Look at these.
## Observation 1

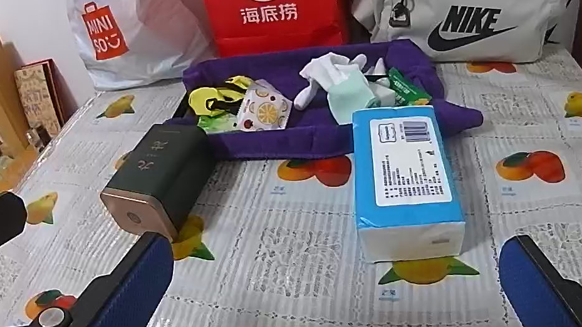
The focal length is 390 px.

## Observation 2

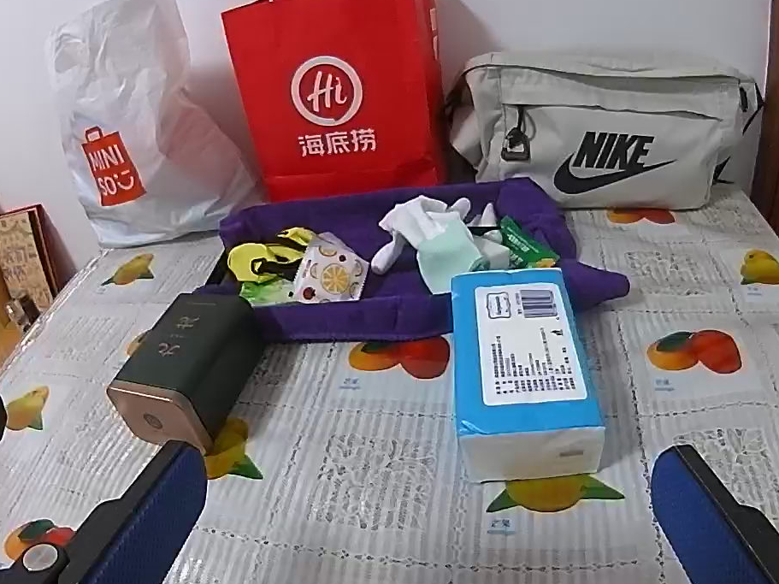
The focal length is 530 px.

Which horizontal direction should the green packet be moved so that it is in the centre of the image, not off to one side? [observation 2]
left

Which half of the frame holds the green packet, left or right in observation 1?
right

